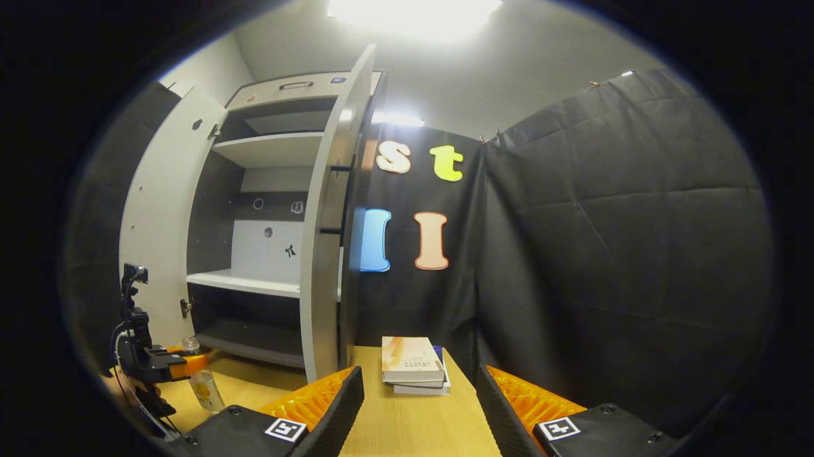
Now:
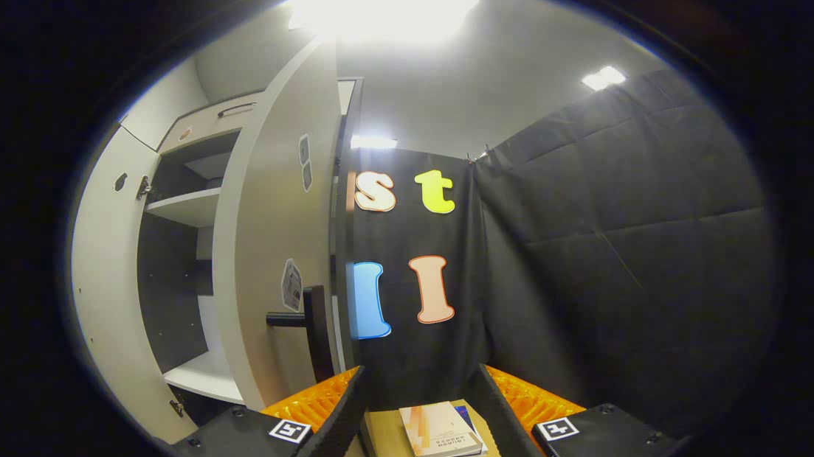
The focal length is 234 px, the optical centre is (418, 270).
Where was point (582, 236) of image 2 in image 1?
[562, 204]
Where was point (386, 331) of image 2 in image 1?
[385, 267]
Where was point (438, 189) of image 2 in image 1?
[450, 161]
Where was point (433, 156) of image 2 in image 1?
[449, 134]
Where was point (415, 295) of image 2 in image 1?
[415, 242]
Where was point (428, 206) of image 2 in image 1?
[438, 174]
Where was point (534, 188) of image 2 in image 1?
[529, 164]
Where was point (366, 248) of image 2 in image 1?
[379, 199]
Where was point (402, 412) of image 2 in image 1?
[384, 339]
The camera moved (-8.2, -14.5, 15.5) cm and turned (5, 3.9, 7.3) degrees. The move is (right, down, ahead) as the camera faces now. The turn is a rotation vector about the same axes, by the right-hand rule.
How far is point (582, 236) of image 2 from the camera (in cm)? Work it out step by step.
Same point in image 1: (562, 204)
Lens distortion: too large to triangulate
Depth by eye ≈ 59.7 cm
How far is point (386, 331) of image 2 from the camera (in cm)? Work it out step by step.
Same point in image 1: (385, 267)
Lens distortion: too large to triangulate
Depth by eye ≈ 77.3 cm
